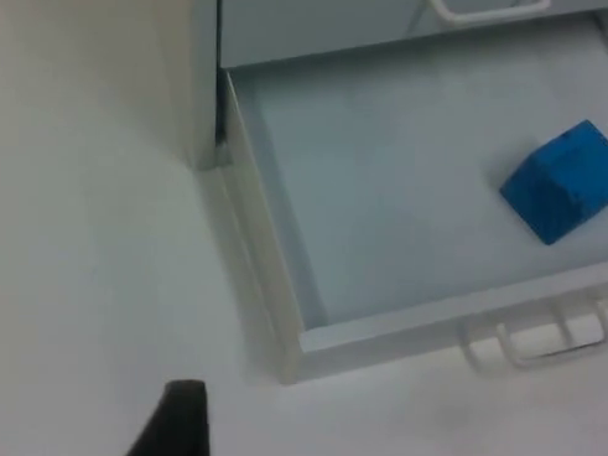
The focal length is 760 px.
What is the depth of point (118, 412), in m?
0.44
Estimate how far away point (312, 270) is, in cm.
49.0
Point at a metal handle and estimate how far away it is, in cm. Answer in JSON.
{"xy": [520, 361], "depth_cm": 45.0}
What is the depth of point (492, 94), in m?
0.56
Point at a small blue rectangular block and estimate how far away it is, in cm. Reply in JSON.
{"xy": [561, 186], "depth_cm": 46.0}
